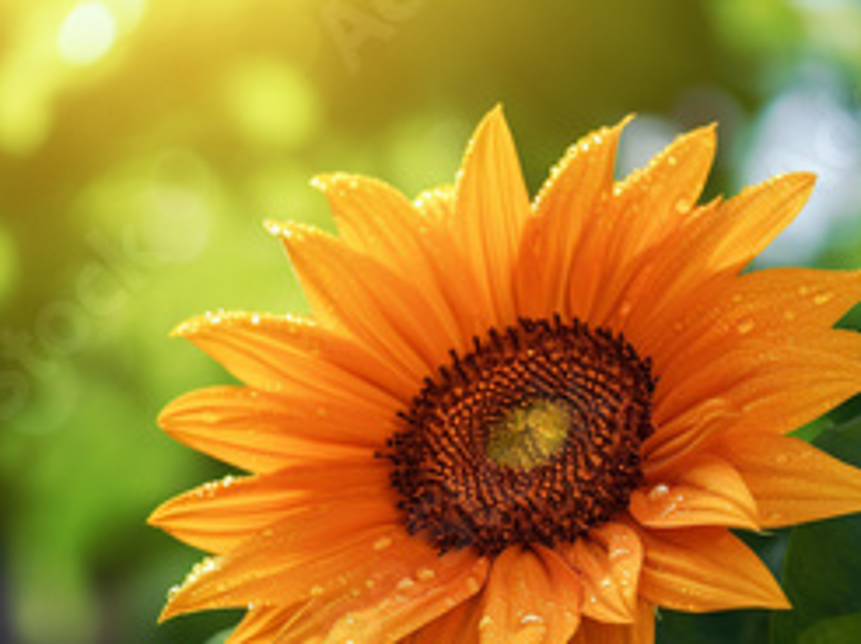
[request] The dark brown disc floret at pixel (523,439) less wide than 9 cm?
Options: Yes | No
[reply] Yes
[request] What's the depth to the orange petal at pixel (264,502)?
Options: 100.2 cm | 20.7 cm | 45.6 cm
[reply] 45.6 cm
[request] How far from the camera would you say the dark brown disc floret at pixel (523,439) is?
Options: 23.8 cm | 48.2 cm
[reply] 48.2 cm
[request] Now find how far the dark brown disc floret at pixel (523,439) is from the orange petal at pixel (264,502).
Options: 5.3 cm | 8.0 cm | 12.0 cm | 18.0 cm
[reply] 5.3 cm
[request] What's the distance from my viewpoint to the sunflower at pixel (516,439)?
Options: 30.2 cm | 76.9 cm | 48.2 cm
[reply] 48.2 cm
